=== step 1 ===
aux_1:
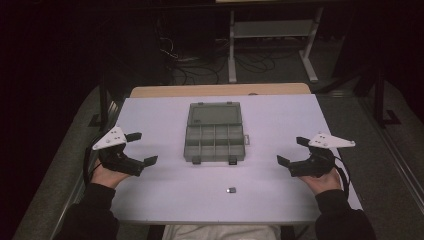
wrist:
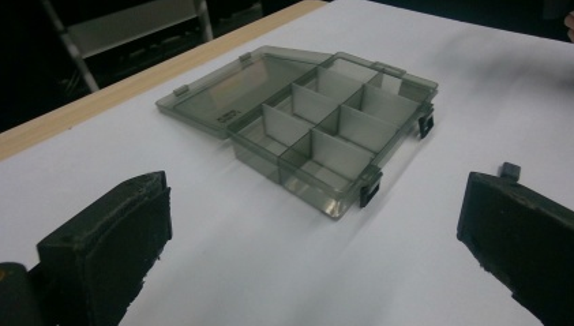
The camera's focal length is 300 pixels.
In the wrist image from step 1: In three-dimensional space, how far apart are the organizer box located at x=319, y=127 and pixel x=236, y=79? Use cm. 18.0 cm.
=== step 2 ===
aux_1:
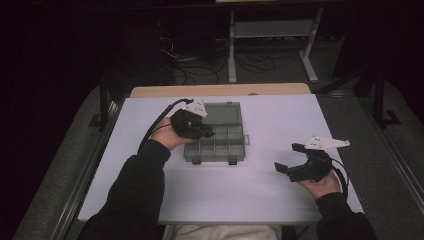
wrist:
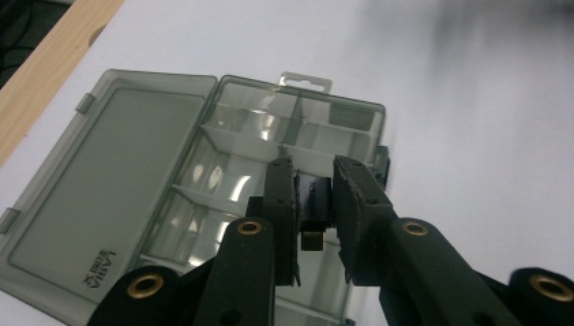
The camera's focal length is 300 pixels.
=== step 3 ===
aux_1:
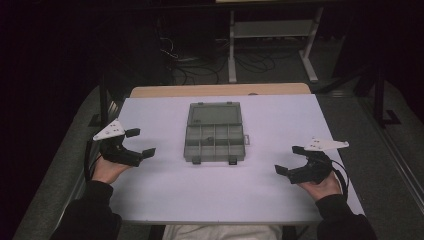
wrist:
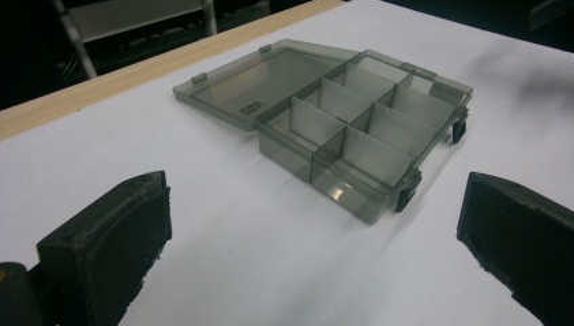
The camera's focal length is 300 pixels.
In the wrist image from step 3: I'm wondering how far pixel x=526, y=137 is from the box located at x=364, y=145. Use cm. 21.1 cm.
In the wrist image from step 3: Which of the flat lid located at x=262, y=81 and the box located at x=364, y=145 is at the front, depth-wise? The box.
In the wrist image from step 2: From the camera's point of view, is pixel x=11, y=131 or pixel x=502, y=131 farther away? Pixel x=11, y=131.
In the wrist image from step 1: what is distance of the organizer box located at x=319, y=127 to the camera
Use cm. 28.4 cm.
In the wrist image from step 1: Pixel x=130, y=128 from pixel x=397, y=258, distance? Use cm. 31.5 cm.
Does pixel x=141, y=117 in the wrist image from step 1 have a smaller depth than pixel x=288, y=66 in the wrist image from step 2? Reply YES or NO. NO.
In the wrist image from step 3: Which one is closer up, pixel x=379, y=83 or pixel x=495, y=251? Pixel x=495, y=251.
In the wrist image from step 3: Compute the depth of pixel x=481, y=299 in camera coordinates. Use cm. 20.2 cm.
